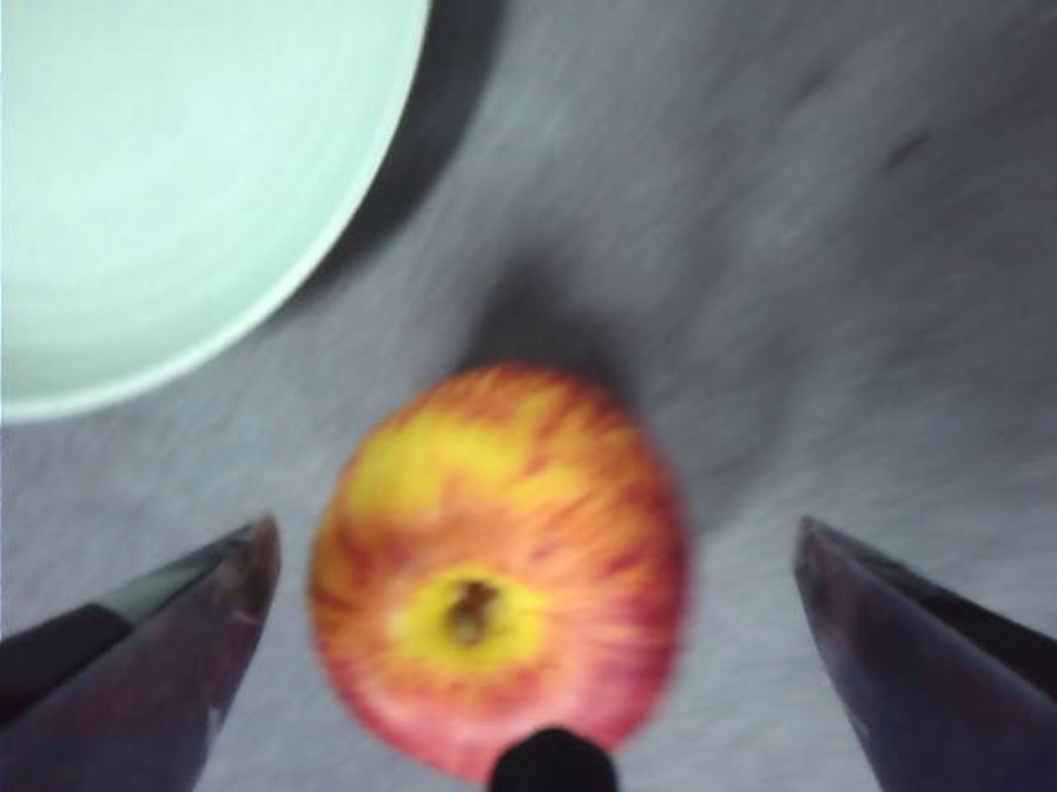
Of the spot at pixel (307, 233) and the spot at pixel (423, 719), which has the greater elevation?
the spot at pixel (423, 719)
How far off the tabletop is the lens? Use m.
0.175 m
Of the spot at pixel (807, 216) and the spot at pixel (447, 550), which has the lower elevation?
the spot at pixel (807, 216)
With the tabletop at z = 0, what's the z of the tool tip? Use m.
0.050 m
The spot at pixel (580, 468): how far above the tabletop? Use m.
0.061 m
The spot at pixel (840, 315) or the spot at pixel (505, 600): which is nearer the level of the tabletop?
the spot at pixel (840, 315)
